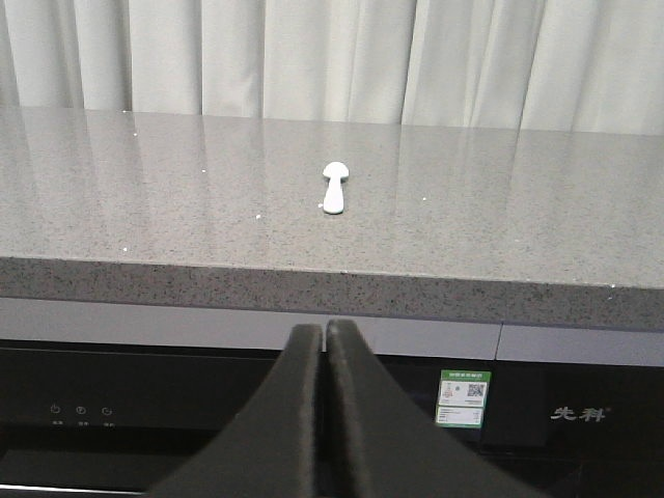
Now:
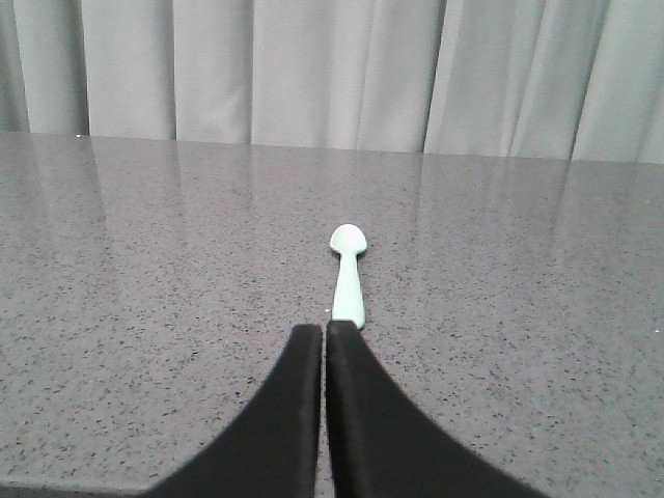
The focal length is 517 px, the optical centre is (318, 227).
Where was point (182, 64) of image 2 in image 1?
[207, 54]
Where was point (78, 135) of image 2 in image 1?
[123, 111]
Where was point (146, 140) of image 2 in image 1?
[179, 115]
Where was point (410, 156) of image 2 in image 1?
[390, 126]
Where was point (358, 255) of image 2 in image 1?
[342, 180]
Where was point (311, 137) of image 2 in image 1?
[311, 112]
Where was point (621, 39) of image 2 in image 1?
[556, 32]
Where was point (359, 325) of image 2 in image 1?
[339, 211]
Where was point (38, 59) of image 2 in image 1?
[92, 50]
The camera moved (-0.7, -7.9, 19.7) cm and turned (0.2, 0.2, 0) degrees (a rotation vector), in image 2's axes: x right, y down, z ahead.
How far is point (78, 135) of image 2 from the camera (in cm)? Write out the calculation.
Same point in image 1: (123, 111)
Lens distortion: small
Without the rotation = (123, 111) rotated by (-0.2, -0.2, 0) degrees = (121, 113)
Parallax in x = 121 - 78 = 43 px
Pixels from centre = 121 - 318 = -197 px
Depth = (focal length × move right - pixels from centre × move ahead) / parallax = (517 × (-0.7) - (-197) × 19.7) / 43 = (-361.9 - (-3880.9)) / 43 = 3519 / 43 = 81.8 cm
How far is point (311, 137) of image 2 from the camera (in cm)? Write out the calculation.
Same point in image 1: (311, 112)
Lens distortion: small
Without the rotation = (311, 112) rotated by (-0.2, -0.2, 0) degrees = (309, 114)
Parallax in y = 114 - 137 = -23 px
Pixels from centre = 114 - 227 = -113 px
Depth = (focal length × move down - pixels from centre × move ahead) / parallax = (517 × (-7.9) - (-113) × 19.7) / (-23) = (-4084.3 - (-2226.1)) / (-23) = -1858.2 / (-23) = 80.8 cm
